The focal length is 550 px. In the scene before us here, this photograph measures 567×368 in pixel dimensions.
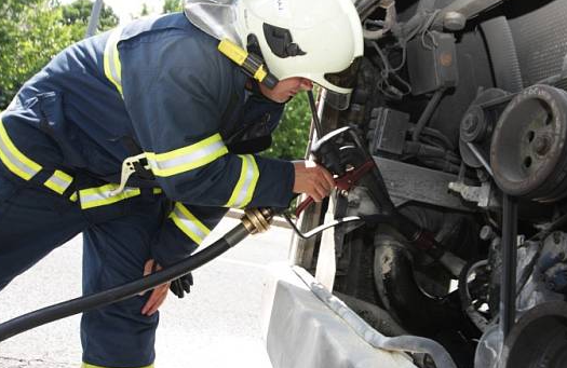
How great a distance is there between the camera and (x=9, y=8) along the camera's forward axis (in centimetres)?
1537

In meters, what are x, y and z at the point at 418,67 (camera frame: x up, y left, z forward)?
(0.49, -0.57, 2.27)

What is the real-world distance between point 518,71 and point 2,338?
209 centimetres

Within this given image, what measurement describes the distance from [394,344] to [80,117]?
1.40 meters

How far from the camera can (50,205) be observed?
2.12 meters

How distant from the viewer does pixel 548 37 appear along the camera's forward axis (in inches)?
74.9

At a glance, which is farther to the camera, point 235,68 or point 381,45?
point 381,45

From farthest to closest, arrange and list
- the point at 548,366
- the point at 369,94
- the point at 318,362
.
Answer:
the point at 369,94 → the point at 318,362 → the point at 548,366

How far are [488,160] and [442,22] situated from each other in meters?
0.57

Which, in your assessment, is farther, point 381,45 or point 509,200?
point 381,45

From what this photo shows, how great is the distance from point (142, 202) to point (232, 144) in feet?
1.49

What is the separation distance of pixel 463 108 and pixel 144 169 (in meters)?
1.39

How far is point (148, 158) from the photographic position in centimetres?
183

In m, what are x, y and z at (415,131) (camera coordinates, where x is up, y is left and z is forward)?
(0.23, -0.57, 2.33)

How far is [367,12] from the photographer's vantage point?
2.17 metres

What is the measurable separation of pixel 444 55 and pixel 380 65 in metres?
0.40

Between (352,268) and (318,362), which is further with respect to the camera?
(352,268)

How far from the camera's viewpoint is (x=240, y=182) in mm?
1876

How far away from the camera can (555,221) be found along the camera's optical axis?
1.59 metres

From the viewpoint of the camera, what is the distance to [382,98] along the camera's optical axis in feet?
8.16

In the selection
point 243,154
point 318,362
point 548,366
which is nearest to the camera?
point 548,366

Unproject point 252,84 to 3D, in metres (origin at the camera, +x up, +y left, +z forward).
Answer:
(0.37, 0.11, 2.06)

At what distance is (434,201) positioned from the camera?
7.72 feet
